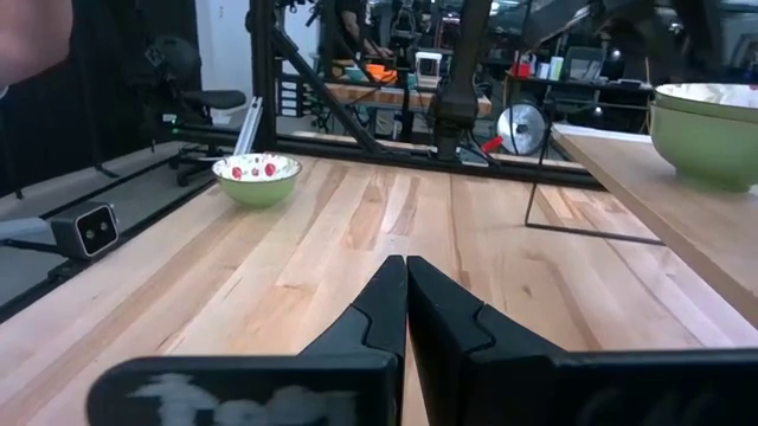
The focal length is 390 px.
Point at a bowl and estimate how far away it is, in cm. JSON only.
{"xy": [258, 169], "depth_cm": 58.9}
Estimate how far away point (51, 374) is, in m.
0.270
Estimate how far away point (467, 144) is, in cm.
77.2
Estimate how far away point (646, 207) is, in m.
0.258
